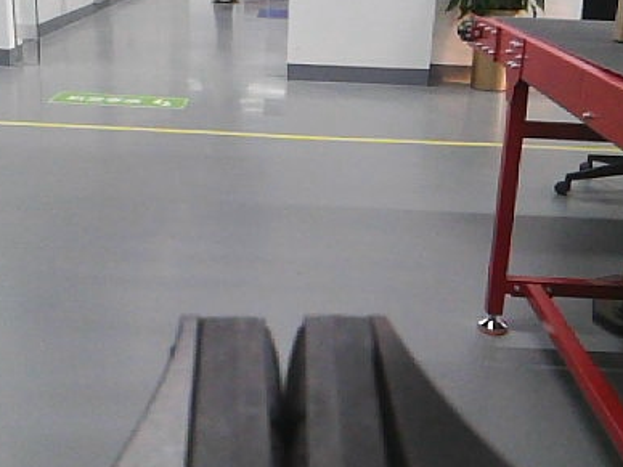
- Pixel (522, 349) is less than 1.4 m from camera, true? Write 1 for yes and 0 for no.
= 0
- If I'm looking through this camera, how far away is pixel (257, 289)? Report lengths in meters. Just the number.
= 2.26
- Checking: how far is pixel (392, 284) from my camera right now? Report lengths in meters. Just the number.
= 2.34
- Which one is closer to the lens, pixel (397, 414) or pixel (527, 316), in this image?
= pixel (397, 414)
